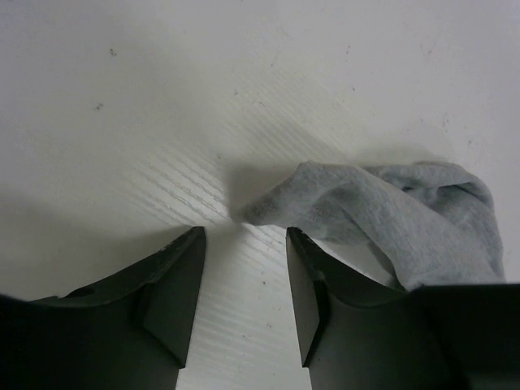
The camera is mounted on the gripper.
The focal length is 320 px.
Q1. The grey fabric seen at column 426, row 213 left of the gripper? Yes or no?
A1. no

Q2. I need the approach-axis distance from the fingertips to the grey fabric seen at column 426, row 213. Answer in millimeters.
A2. 39 millimeters forward.

